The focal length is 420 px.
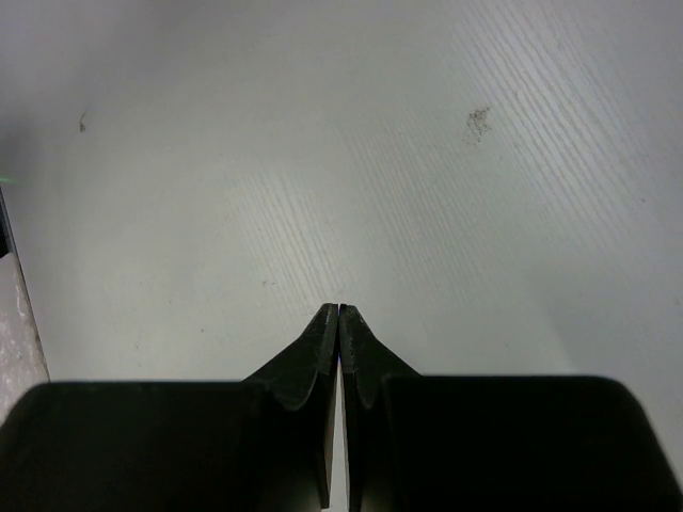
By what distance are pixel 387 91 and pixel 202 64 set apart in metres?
0.162

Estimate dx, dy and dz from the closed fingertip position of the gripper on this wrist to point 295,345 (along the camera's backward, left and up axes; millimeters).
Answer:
(46, 10, -1)

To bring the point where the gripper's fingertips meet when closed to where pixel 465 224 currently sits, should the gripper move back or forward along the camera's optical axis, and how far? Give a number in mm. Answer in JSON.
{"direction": "forward", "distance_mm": 99}

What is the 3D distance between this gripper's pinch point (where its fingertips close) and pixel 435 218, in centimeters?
12.9

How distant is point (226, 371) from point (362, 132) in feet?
0.652

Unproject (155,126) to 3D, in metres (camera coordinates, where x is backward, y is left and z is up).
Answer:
(-0.353, 0.154, 0.108)

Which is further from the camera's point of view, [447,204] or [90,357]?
[90,357]

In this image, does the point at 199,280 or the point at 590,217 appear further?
the point at 199,280

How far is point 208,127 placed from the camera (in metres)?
0.329

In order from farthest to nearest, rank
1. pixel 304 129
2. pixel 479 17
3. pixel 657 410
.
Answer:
pixel 304 129 → pixel 479 17 → pixel 657 410

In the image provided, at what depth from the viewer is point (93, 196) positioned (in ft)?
1.251

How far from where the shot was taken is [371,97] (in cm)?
27.5

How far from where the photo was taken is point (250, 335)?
30.7 centimetres

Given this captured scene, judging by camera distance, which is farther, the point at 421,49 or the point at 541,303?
the point at 421,49

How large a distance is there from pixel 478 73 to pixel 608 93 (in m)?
0.070

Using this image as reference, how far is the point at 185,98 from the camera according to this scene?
341mm

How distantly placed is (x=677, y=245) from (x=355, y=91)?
0.664ft

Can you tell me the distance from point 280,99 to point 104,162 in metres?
0.188

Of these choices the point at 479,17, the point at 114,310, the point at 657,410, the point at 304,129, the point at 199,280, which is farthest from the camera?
the point at 114,310

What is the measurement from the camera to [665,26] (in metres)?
0.212

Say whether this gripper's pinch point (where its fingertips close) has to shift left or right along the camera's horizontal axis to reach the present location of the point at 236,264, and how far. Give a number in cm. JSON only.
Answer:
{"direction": "left", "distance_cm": 7.6}

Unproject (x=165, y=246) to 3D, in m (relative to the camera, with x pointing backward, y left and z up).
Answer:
(-0.343, 0.141, 0.006)

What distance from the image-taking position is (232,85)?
1.056 feet

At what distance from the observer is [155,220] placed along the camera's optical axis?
0.349 metres

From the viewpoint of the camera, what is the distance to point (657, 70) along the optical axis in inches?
8.37

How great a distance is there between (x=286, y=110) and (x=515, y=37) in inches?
6.06

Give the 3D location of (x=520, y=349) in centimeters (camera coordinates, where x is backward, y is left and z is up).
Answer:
(-23.4, -10.2, -5.3)
